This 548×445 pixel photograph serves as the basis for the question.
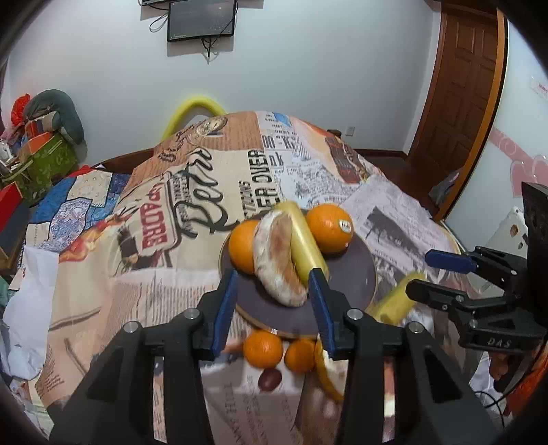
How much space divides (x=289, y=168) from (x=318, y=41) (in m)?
1.298

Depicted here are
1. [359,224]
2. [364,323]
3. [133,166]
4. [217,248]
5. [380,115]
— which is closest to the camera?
[364,323]

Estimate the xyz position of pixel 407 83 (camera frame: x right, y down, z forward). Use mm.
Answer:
(1283, -1327, 1407)

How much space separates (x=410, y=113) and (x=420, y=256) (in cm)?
219.1

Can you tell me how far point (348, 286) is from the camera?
23.7 centimetres

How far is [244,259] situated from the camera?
0.222m

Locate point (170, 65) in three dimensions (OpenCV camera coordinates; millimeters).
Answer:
(-640, -957, 915)

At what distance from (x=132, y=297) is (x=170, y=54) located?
1372 millimetres

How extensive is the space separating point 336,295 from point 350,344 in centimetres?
2.9

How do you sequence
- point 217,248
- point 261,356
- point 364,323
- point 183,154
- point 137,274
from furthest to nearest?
point 183,154
point 217,248
point 137,274
point 261,356
point 364,323

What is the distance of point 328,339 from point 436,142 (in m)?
2.309

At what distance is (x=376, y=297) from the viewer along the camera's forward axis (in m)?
0.225

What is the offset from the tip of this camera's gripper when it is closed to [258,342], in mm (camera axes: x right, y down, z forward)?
(-14, 71, 31)

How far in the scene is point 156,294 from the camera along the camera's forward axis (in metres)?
0.197

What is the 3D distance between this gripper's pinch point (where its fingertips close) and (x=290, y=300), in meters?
0.088

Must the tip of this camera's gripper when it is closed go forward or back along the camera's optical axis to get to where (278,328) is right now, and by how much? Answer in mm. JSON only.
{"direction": "forward", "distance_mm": 53}

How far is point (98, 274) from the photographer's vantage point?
215 millimetres

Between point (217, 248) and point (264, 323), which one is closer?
point (264, 323)

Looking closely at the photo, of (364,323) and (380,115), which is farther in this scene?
(380,115)

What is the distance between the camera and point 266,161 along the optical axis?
0.466 meters

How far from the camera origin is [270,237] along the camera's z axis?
0.200 meters

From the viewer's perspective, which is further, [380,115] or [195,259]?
[380,115]

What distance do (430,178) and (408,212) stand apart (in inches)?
76.11

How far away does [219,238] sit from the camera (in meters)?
0.280

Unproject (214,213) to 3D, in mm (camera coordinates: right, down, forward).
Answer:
(-95, -12, 324)

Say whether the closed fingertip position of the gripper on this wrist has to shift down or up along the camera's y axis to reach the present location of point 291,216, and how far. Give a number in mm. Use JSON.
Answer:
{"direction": "up", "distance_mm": 39}

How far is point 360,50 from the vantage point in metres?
1.127
